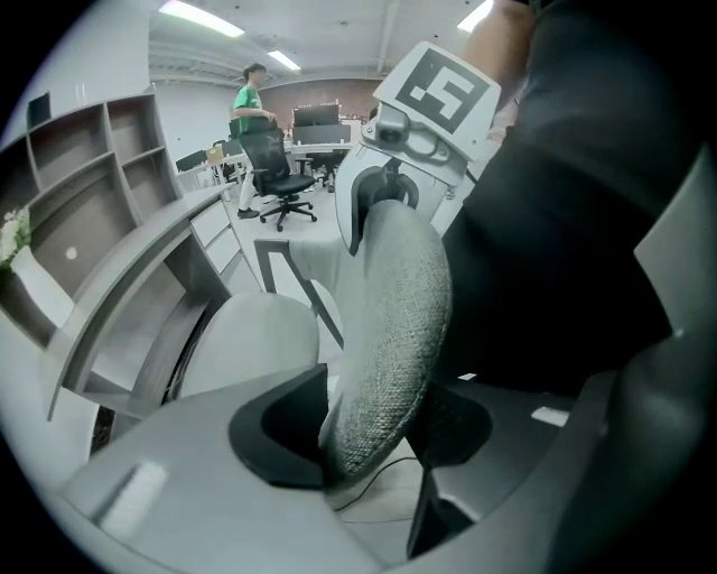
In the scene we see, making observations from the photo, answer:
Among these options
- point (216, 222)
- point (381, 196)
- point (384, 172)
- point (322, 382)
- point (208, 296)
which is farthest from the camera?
point (208, 296)

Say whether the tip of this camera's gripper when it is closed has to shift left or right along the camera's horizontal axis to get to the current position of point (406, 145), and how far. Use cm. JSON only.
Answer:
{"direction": "right", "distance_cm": 3.5}

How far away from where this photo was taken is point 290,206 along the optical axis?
5.807 feet

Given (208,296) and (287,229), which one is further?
(287,229)

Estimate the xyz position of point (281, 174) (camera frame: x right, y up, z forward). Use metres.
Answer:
(-0.863, 1.245, 1.638)

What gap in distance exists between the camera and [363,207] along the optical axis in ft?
0.580

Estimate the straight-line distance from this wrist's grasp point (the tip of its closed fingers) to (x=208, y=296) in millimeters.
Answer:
987

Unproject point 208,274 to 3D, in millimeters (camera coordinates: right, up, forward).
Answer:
(-669, 42, 618)

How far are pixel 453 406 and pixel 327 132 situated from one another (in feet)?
9.322

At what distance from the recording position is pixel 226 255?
2.234ft

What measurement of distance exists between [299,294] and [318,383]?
1.096 meters

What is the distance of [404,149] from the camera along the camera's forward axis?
12.5cm

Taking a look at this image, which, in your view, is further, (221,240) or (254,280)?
(254,280)

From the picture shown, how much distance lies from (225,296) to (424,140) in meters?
0.963

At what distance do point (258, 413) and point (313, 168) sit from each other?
3.338 meters

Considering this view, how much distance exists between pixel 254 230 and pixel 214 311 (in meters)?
1.194

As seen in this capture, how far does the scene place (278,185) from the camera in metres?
1.451

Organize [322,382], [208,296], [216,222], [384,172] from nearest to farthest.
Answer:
[322,382]
[384,172]
[216,222]
[208,296]

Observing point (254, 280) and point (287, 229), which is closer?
point (254, 280)

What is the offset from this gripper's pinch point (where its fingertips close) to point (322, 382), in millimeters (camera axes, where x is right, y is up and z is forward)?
(-31, -10, -12)

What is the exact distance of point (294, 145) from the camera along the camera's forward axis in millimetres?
1962

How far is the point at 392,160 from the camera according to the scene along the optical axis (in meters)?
0.139

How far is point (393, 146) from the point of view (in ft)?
0.411

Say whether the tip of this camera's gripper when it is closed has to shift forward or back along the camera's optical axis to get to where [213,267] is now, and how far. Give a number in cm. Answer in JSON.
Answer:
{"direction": "forward", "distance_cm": 48.8}

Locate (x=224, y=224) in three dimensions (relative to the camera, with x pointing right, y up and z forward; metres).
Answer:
(-0.609, 0.269, 0.636)

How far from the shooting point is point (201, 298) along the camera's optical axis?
27.24 inches

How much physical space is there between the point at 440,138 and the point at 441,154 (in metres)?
0.014
